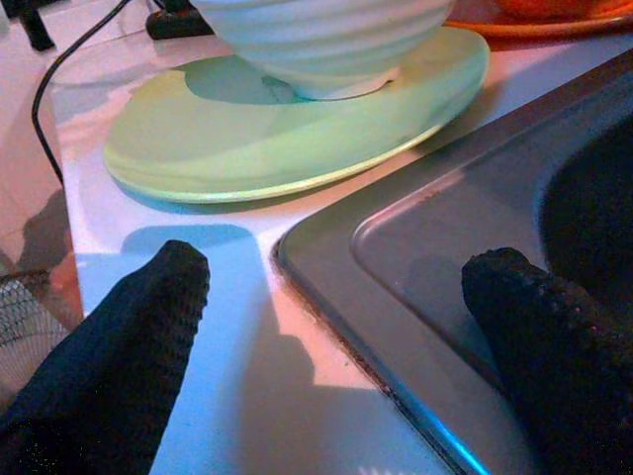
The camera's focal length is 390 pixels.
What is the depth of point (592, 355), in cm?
6.0
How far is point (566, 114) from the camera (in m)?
0.176
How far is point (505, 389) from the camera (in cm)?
8.9
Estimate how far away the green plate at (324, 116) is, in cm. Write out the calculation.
Real size ~ 19.7 cm
Endpoints: (105, 145), (473, 97)
Apparent size = sqrt((473 - 105)**2 + (145 - 97)**2) = 371 px
Depth = focal length * real size / apparent size = 390 * 19.7 / 371 = 20.7 cm
